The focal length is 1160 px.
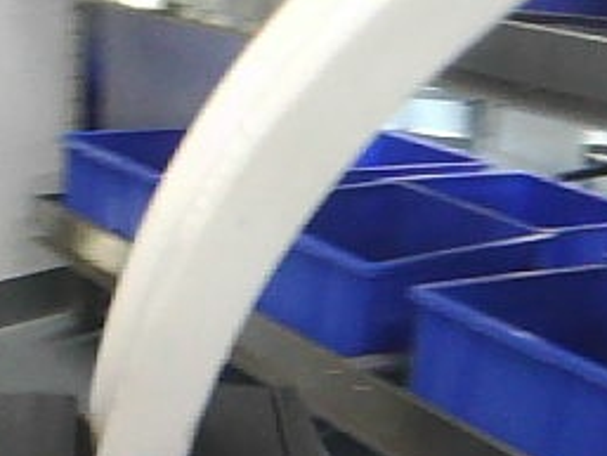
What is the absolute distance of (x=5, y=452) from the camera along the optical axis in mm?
93

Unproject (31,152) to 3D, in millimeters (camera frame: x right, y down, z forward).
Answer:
(-629, -173, 2692)

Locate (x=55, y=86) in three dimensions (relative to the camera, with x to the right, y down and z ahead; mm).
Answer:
(-557, -319, 2613)

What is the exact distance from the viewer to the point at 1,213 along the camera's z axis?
271.9cm

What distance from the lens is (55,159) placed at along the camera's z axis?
279.6cm

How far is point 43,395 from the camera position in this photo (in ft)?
0.331

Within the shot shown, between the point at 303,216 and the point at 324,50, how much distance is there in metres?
0.012

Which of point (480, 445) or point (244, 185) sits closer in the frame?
point (244, 185)

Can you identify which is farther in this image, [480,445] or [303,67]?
[480,445]

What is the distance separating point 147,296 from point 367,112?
0.071 ft

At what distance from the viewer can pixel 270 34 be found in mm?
93

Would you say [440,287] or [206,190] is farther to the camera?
[440,287]

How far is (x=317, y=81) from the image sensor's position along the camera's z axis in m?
0.085

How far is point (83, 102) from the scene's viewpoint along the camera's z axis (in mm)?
2605

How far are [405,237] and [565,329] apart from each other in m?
0.345

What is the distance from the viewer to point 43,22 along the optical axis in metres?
2.548

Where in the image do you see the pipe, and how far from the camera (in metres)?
[296,93], 0.085 metres

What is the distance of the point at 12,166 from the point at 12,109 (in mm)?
158
